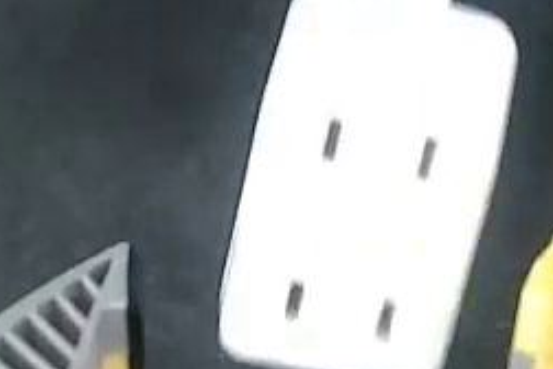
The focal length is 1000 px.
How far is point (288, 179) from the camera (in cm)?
12.6
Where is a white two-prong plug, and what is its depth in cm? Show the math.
Location: (382, 113)
Edges: (256, 134), (492, 185)
Size in pixels = √((492 - 256)² + (185 - 134)²) = 241 px
Actual size ≈ 3.0 cm
Distance = focal length · actual size / size in pixels = 1000 · 3.0 / 241 = 12.4 cm
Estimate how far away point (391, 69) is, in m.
0.123
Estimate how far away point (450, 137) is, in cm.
12.4
